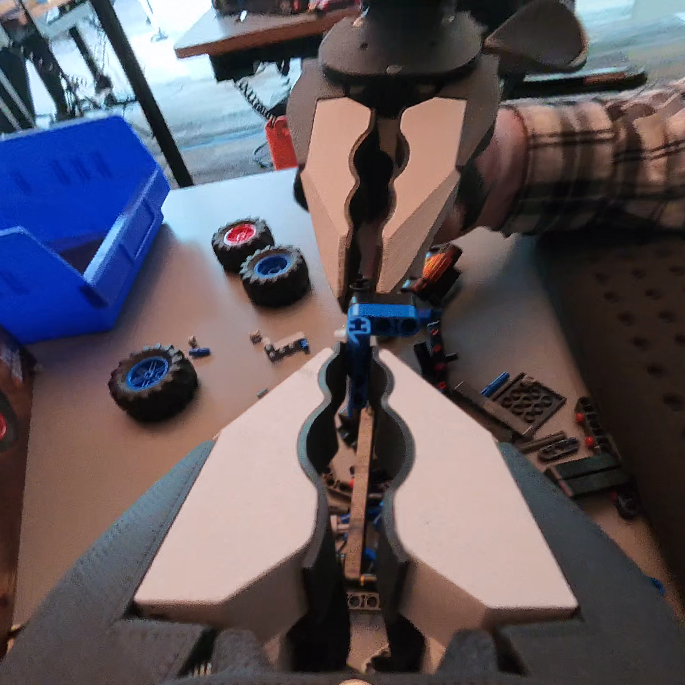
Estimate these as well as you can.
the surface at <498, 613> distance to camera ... 57 millimeters
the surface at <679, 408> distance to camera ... 217 millimeters
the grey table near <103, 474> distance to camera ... 286 millimeters
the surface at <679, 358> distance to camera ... 238 millimeters
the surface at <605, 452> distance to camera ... 225 millimeters
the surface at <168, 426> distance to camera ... 305 millimeters
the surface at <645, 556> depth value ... 188 millimeters
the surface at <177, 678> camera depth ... 51 millimeters
